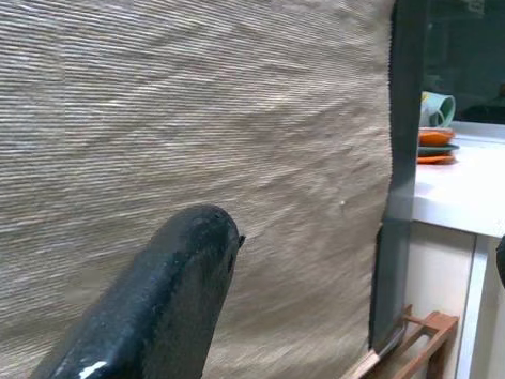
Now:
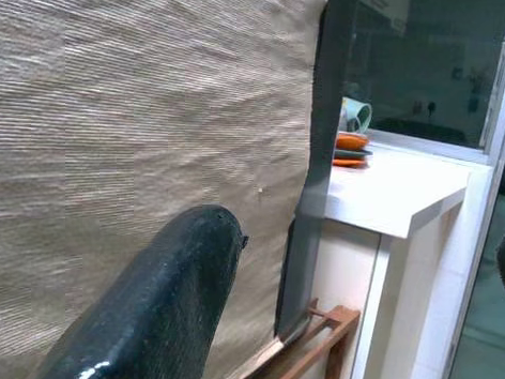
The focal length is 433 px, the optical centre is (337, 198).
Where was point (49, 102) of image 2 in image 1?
[130, 142]
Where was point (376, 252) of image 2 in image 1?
[472, 253]
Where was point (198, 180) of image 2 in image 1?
[278, 199]
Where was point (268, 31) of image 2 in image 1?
[336, 38]
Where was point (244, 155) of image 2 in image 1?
[323, 169]
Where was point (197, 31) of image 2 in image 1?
[265, 50]
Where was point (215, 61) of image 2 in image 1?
[285, 77]
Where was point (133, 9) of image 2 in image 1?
[200, 38]
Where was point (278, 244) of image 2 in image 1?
[366, 255]
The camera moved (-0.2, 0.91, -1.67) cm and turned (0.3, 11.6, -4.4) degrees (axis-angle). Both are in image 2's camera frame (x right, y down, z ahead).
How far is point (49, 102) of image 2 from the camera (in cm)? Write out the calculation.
Match in image 1: (130, 142)
Lens distortion: small
Without the rotation = (130, 142) rotated by (-0.3, -11.6, 4.4) degrees = (15, 116)
Shift in x = 15 - 49 = -34 px
Pixels from centre = 15 - 337 = -322 px
Depth = (focal length · move right - pixels from centre · move ahead) / shift = (433 · (-0.2) - (-322) · (-1.67)) / (-34) = (-86.6 - 537.74) / (-34) = -624.34 / (-34) = 18.4 cm
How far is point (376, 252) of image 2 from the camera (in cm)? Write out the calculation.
Match in image 1: (472, 253)
Lens distortion: small
Without the rotation = (472, 253) rotated by (-0.3, -11.6, 4.4) degrees = (376, 260)
Shift in y = 260 - 252 = 8 px, too small to triangulate
Estimated depth ≈ 62.6 cm
